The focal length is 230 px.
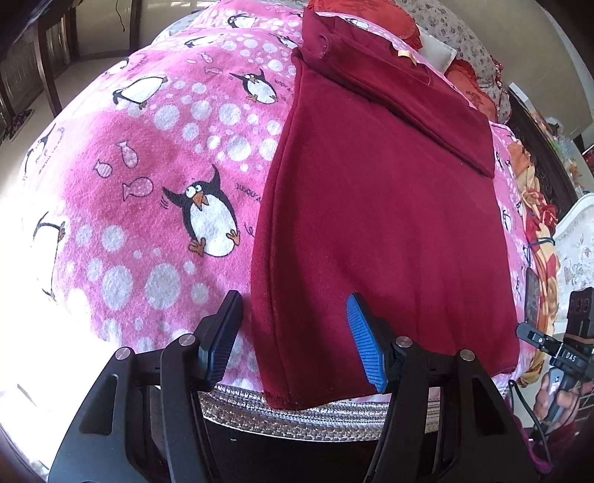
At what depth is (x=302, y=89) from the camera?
195 mm

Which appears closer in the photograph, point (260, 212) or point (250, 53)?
point (260, 212)

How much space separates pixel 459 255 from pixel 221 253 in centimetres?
22.2

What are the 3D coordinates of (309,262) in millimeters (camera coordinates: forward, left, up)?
(137, -10, -12)

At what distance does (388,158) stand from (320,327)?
170 millimetres

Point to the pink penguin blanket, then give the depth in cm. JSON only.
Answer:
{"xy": [156, 178], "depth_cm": 11.7}

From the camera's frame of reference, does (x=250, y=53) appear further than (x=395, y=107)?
No

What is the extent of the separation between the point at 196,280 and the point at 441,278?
0.631 feet

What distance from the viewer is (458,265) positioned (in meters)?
0.184

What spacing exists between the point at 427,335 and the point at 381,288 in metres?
0.060

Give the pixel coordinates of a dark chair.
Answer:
(45, 57)

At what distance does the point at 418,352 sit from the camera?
0.220ft

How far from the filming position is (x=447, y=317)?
159 mm

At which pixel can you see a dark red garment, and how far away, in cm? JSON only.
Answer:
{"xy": [378, 207], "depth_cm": 17.3}

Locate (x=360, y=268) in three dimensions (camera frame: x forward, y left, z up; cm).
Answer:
(14.9, -4.5, -1.7)

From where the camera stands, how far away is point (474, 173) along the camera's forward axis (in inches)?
10.83

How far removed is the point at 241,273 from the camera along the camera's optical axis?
0.128 metres

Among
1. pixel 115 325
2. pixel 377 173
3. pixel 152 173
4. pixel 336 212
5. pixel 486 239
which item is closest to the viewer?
pixel 115 325

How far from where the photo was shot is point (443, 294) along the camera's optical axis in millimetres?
165

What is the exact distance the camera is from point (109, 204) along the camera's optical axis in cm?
9.7

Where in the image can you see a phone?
(532, 293)
